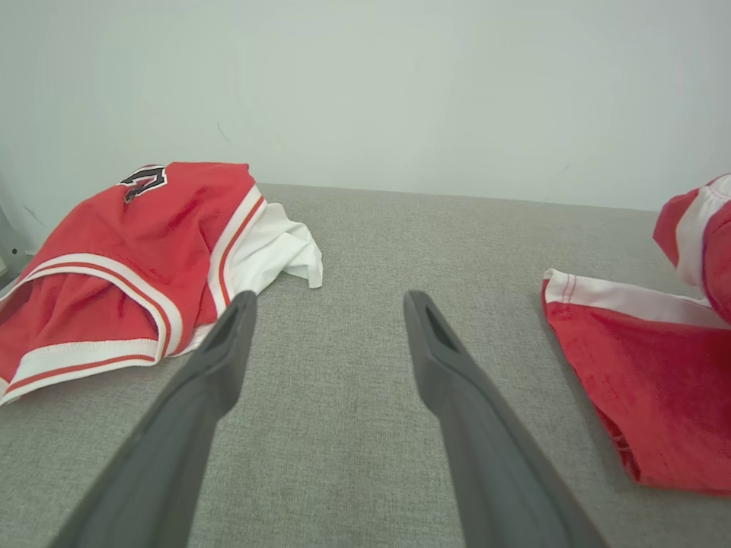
<question>Looking at this photo, what's the depth of the jersey near (x=144, y=235) (mm)? Format: JSON</question>
<answer>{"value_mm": 234}</answer>
<question>How far does the garment near (x=662, y=380) lie from the point of view of this shot (mm)? Format: JSON</question>
<answer>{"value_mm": 239}</answer>
<question>Need depth of the spot at (x=382, y=307) from the camera. Give it in mm. Format: JSON</question>
<answer>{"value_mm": 273}</answer>
<question>Judging from the image, how far is the garment near (x=662, y=380) from the jersey near (x=144, y=235) (mm)? Format: JSON</question>
<answer>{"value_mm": 337}</answer>
<question>camera distance: the spot at (x=468, y=67) less than the spot at (x=617, y=343)? Format: JSON</question>
<answer>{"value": false}</answer>
<question>Is the spot at (x=596, y=141) set back farther from the camera than the spot at (x=161, y=422)? Format: JSON</question>
<answer>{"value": true}</answer>
<question>Does the spot at (x=279, y=278) appear closer to the camera than the spot at (x=451, y=30) in this picture? Format: JSON</question>
<answer>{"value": true}</answer>
